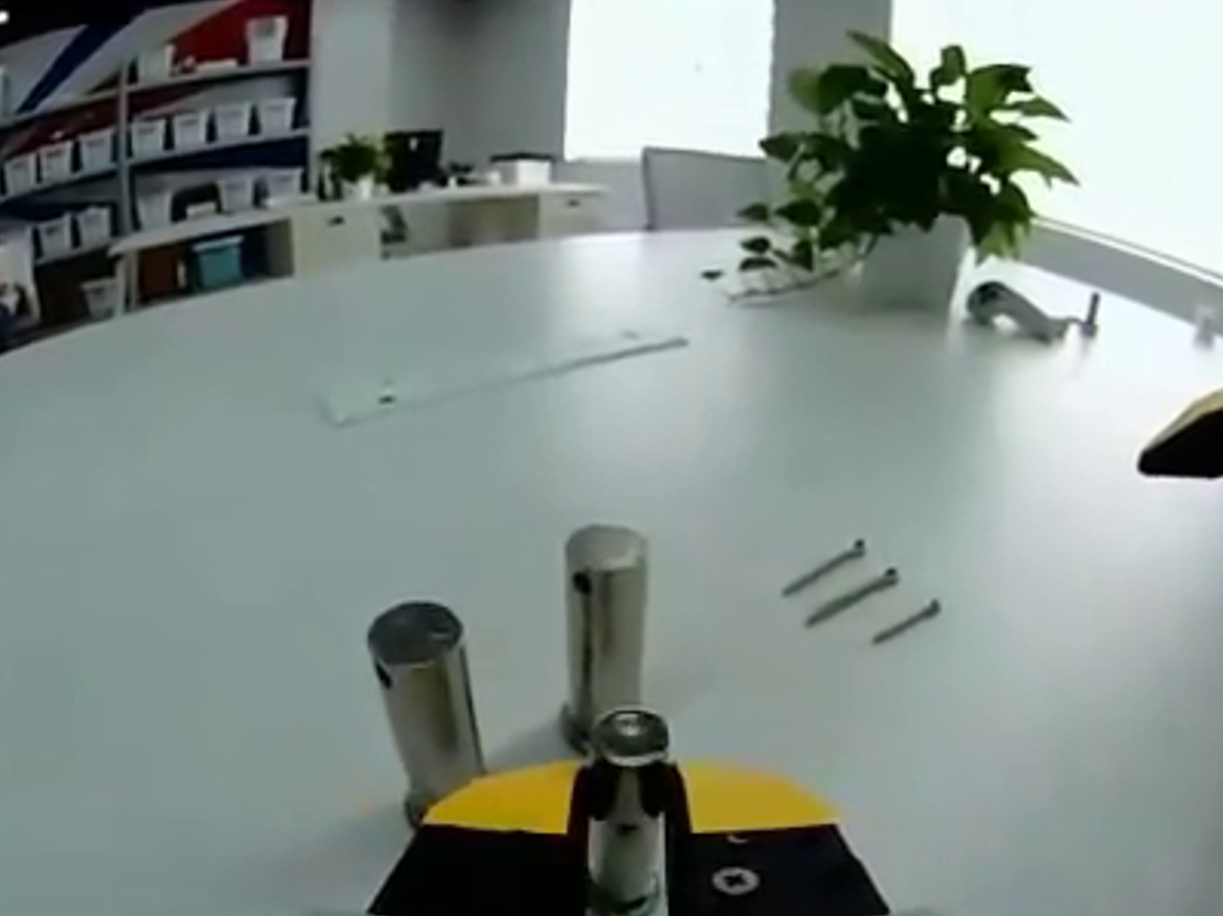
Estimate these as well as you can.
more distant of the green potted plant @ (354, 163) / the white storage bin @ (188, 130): white storage bin
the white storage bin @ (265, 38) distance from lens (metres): 3.60
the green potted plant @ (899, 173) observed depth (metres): 0.66
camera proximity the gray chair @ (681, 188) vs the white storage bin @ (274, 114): gray chair
